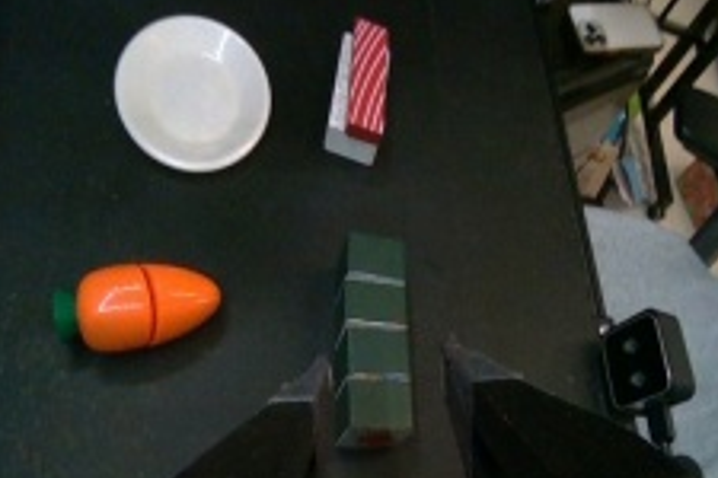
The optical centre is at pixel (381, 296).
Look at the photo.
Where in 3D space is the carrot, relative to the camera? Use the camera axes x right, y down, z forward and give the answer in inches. [-5.1, 0.2, 10.7]
